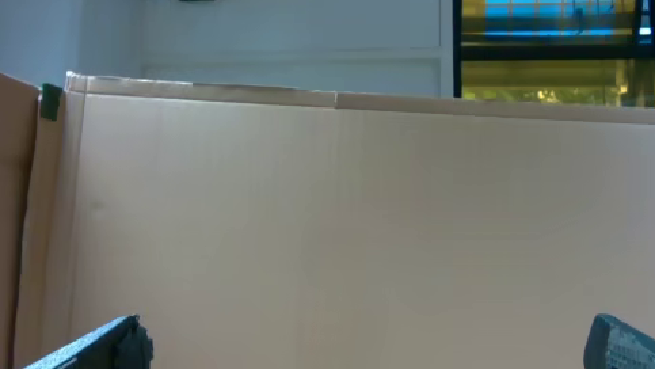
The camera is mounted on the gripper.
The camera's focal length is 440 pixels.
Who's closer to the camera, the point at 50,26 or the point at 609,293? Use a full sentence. Comparing the point at 50,26 with the point at 609,293, the nearer to the camera is the point at 609,293.
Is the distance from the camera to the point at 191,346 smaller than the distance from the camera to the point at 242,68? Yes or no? Yes.
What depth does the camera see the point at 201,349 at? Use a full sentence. The point at 201,349 is at a depth of 0.838 m.
